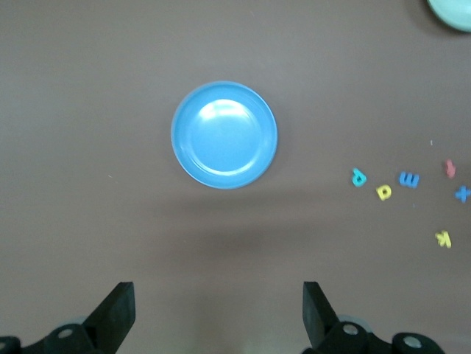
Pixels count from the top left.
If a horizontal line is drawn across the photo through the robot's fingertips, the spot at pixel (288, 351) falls below it.
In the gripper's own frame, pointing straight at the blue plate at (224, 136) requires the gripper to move up.
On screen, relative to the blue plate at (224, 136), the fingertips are lower.
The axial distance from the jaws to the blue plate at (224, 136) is 396 millimetres.
